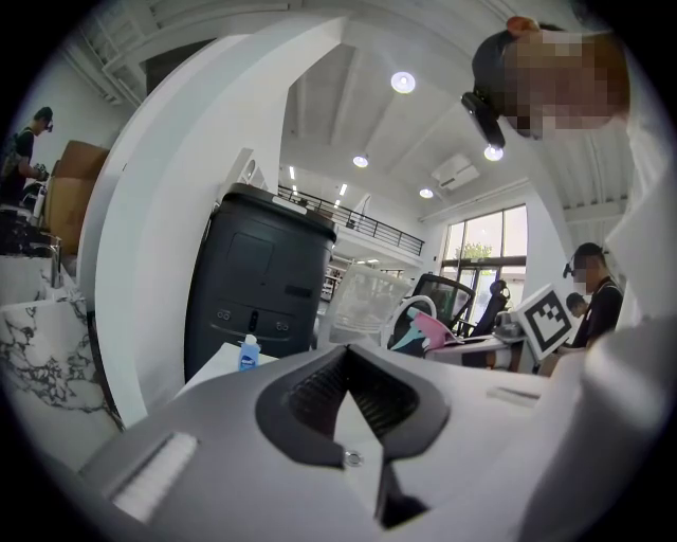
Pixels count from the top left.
Operator: How far into the scene is the dark cabinet located at x=249, y=285, counting from the camera, in cm? Roughly is fine. Say it as you would aloud.
Robot: Fifty-four centimetres
Operator: How far is the spot at x=439, y=287 from where the picture was taken, in cm? Roughly is fine. Say it as you would aloud.
Robot: Eighty-nine centimetres
Operator: Compared with the spot at x=298, y=257, is the spot at x=379, y=319 closer to the camera? True or false?
Robot: False
Operator: Tell me the distance between the camera and the spot at x=449, y=158. Give it in cm. Roughly is fine. Say it as you would aloud.
Robot: Three hundred ninety-three centimetres
Operator: From the camera, how far is the spot at x=264, y=205, in cm? Roughly is fine. Say it as you would aloud.
Robot: Fifty-three centimetres
Operator: What's the camera's distance to the spot at x=400, y=199, in cm? Roughly is fine. Say it as you would aloud.
Robot: Six hundred six centimetres
Operator: How far into the scene is the spot at x=209, y=265, counting from the camera, in cm? Roughly is fine. Say it as you would aloud.
Robot: Forty-eight centimetres
